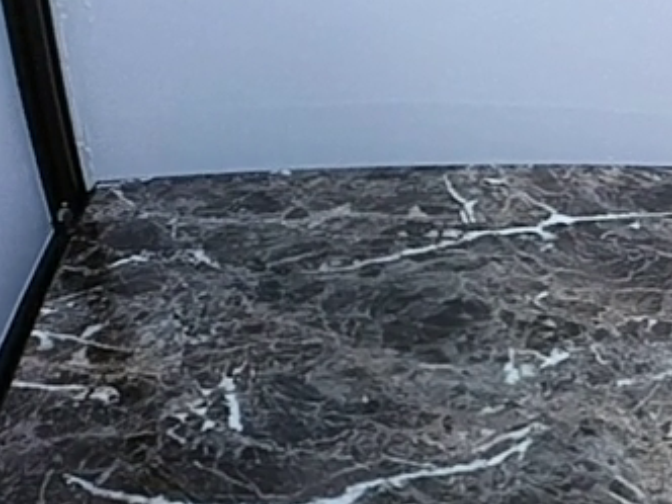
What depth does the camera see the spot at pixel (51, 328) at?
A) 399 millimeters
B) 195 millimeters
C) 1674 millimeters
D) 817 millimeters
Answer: A) 399 millimeters
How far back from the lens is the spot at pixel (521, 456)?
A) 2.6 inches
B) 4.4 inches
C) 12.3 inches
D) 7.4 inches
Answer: C) 12.3 inches
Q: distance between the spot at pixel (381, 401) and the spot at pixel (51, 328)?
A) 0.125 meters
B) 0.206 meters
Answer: B) 0.206 meters
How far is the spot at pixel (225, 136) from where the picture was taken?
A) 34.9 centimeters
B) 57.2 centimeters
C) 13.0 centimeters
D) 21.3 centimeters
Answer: B) 57.2 centimeters
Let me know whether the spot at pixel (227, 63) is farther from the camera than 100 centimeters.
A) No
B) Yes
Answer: A) No
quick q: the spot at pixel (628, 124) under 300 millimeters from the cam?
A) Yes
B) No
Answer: B) No
